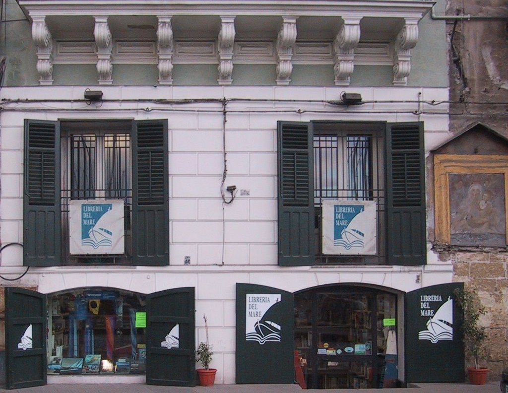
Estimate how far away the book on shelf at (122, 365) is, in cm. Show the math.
Endpoints: (123, 357), (123, 373)
Actual size ≈ 29.3 cm
Size in pixels = 373 - 357 = 16 px
Focal length ≈ 690 px
Distance from the camera = focal length × actual size / size in pixels = 690 × 29.3 / 16 = 1263.6 cm
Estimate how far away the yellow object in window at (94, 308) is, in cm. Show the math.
Endpoints: (95, 299), (95, 314)
Actual size ≈ 28.8 cm
Size in pixels = 314 - 299 = 15 px
Distance from the camera = focal length × actual size / size in pixels = 690 × 28.8 / 15 = 1324.8 cm
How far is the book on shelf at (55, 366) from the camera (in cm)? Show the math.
Endpoints: (54, 356), (54, 373)
Actual size ≈ 31.5 cm
Size in pixels = 373 - 356 = 17 px
Distance from the camera = focal length × actual size / size in pixels = 690 × 31.5 / 17 = 1278.5 cm
